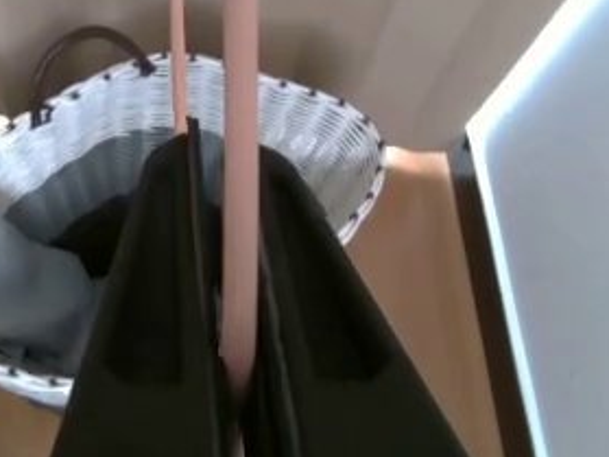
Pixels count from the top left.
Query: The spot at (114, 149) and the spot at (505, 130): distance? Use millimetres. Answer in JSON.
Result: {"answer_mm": 622}
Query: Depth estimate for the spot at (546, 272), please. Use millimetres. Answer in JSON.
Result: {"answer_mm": 1086}
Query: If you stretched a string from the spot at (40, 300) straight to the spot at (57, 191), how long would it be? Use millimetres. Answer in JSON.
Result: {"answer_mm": 144}
